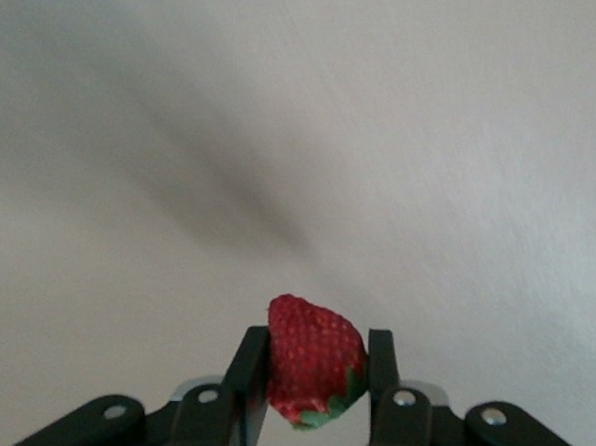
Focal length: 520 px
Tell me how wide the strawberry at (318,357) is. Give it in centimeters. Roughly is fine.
Maybe 3 centimeters.
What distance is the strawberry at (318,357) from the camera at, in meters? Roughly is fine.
Depth: 0.14 meters.
